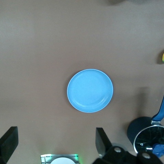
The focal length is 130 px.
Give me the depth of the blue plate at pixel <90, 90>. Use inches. Approx. 23.1 inches
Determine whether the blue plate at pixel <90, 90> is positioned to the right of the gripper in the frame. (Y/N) Y
